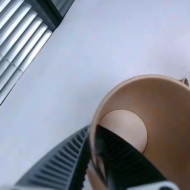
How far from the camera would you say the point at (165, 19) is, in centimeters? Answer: 39.9
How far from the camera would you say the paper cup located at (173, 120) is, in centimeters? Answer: 16.1
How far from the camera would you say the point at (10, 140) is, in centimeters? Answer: 41.6
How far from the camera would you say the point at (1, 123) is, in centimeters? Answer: 45.0
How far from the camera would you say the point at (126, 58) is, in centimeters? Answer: 39.3
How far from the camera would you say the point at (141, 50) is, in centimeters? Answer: 38.7
